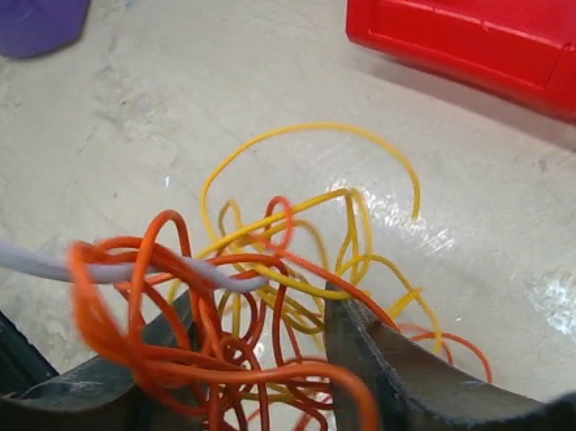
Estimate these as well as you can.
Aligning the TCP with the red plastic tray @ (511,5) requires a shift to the right.
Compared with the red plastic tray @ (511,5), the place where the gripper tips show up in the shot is lower.
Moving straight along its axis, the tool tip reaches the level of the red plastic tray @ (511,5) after 17.4 centimetres.
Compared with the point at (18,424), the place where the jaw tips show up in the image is higher.
